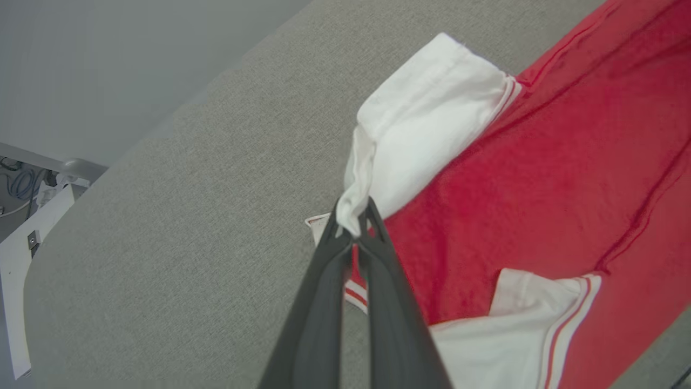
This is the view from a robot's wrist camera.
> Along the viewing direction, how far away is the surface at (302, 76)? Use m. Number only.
0.283
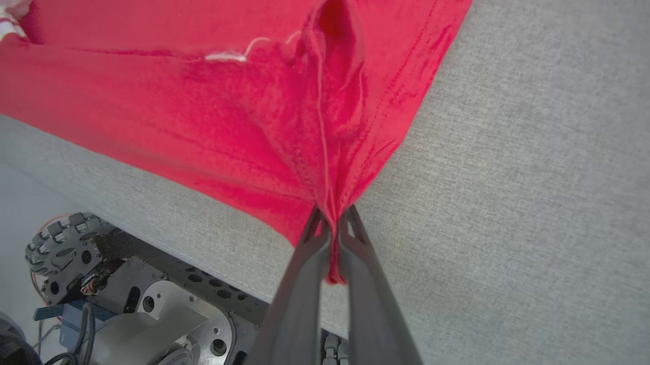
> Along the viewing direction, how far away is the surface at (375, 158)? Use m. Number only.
0.133
